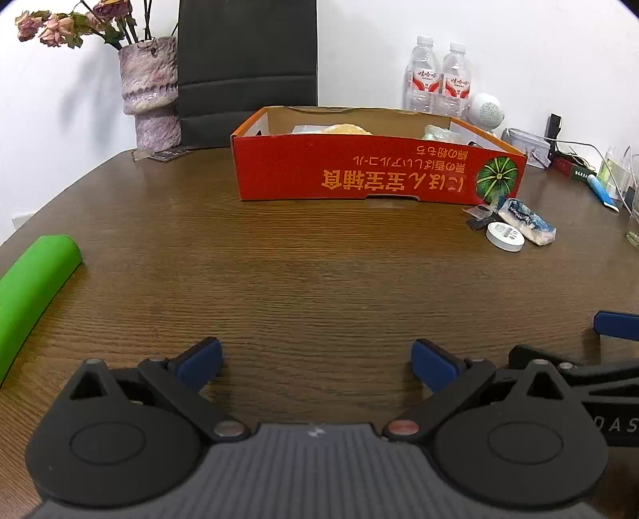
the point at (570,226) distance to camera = 291 mm
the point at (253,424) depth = 124 mm
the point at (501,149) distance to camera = 311 mm
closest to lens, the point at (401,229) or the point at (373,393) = the point at (373,393)
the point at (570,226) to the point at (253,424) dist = 423 mm
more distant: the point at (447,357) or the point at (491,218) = the point at (491,218)
